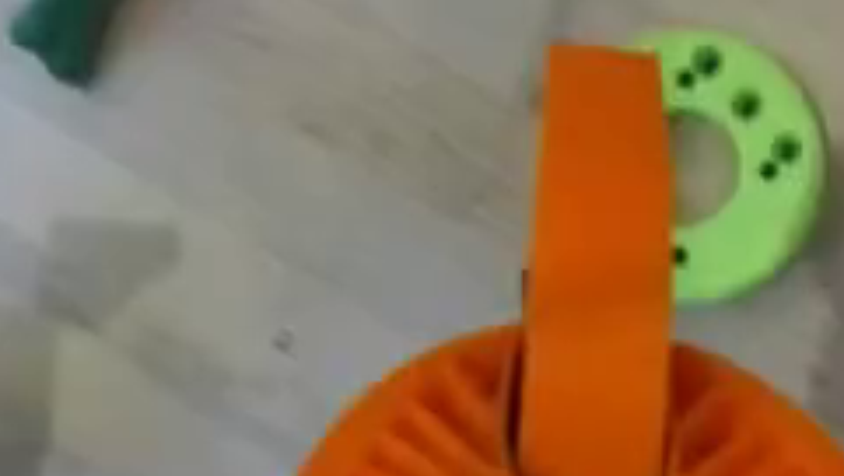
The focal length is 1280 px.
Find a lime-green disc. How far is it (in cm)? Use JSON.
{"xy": [726, 85], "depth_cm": 41.7}
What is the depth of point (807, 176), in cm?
41.1
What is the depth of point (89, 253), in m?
0.508
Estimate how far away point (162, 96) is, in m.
0.496
